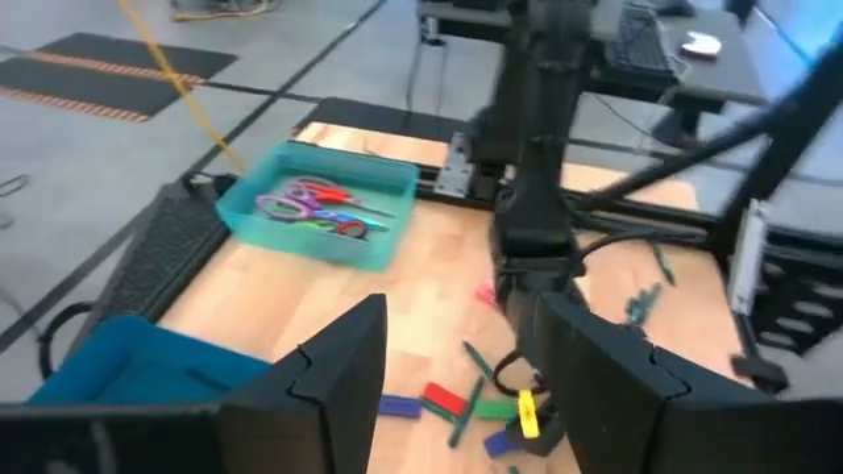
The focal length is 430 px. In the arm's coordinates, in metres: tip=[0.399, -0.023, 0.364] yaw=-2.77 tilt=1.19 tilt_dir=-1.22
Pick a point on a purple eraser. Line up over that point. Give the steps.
Purple eraser: pixel (397, 406)
Going straight down, the gripper lands: below the picture
Gap right in the picture ≈ -0.021 m
Gap up in the picture ≈ 0.156 m
Picture right, in the arm's axes = (cos(yaw), sin(yaw)) = (cos(-2.77), sin(-2.77)) = (-0.932, -0.363)
Picture up, in the arm's axes = (-sin(yaw), cos(yaw)) = (0.363, -0.932)
Move = gap right × picture right + gap up × picture up = -0.021 × (-0.932, -0.363) + 0.156 × (0.363, -0.932) = (0.076, -0.138) m
Target = tip + move = (0.399, -0.023) + (0.076, -0.138) = (0.475, -0.161) m
Length of the move = √(0.076² + (-0.138)²) = 0.158 m
Lined up before the move (within 0.02 m)? 0.158 ≥ 0.02, so no
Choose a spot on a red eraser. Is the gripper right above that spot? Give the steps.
Red eraser: pixel (437, 395)
Going straight down, the gripper lands: below the picture
Gap right in the picture ≈ 0.024 m
Gap up in the picture ≈ 0.170 m
Picture right, in the arm's axes = (cos(yaw), sin(yaw)) = (cos(-2.77), sin(-2.77)) = (-0.932, -0.363)
Picture up, in the arm's axes = (-sin(yaw), cos(yaw)) = (0.363, -0.932)
Move = gap right × picture right + gap up × picture up = 0.024 × (-0.932, -0.363) + 0.170 × (0.363, -0.932) = (0.039, -0.167) m
Target = tip + move = (0.399, -0.023) + (0.039, -0.167) = (0.438, -0.190) m
Length of the move = √(0.039² + (-0.167)²) = 0.171 m
Lined up (within 0.02 m)? 0.171 ≥ 0.02, so no
